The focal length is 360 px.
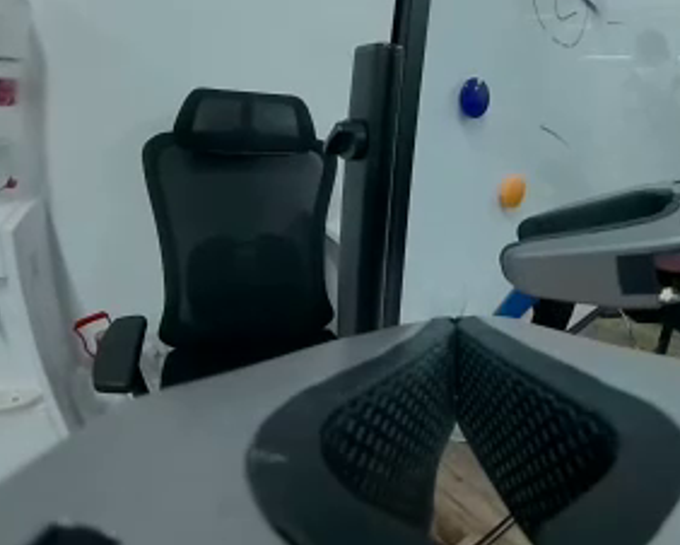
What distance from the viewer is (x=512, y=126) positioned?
0.849 ft

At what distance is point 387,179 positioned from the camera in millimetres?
210

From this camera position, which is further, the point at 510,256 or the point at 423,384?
the point at 510,256

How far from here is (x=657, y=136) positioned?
0.46 meters

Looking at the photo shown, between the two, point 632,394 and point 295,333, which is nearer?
point 632,394

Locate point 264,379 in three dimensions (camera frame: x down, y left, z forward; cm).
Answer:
(2.5, 1.8, 9.0)

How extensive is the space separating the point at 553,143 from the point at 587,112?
0.269ft

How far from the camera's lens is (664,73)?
0.41 metres

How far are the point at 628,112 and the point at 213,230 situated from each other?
979mm

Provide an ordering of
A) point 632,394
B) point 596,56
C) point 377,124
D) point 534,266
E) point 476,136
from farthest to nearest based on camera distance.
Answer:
point 596,56 > point 476,136 > point 377,124 > point 534,266 > point 632,394

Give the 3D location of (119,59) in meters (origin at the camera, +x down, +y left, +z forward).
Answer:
(-0.497, 0.616, 0.828)

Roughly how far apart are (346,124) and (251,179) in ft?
2.77

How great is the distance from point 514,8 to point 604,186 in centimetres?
29.1

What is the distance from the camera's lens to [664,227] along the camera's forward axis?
4.54 inches

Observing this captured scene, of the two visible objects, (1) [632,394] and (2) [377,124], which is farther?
(2) [377,124]

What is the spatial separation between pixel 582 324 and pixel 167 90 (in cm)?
109.6

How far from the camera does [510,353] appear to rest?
0.295 ft

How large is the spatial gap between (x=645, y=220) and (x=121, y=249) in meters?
1.19

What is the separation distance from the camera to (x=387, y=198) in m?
0.22

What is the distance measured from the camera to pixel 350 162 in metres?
0.21

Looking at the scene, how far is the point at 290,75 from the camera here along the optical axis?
40.74 inches

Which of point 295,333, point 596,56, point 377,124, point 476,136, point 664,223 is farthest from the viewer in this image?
point 295,333

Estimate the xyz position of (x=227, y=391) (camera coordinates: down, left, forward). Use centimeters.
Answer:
(2.7, 2.5, 8.6)
